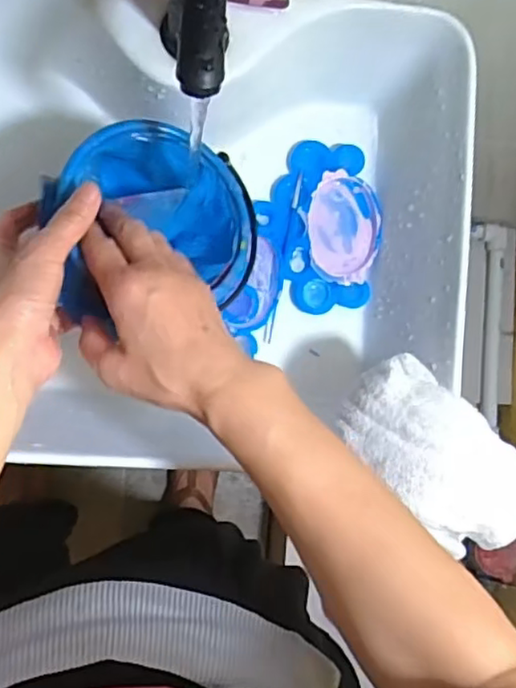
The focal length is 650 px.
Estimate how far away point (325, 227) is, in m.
0.579
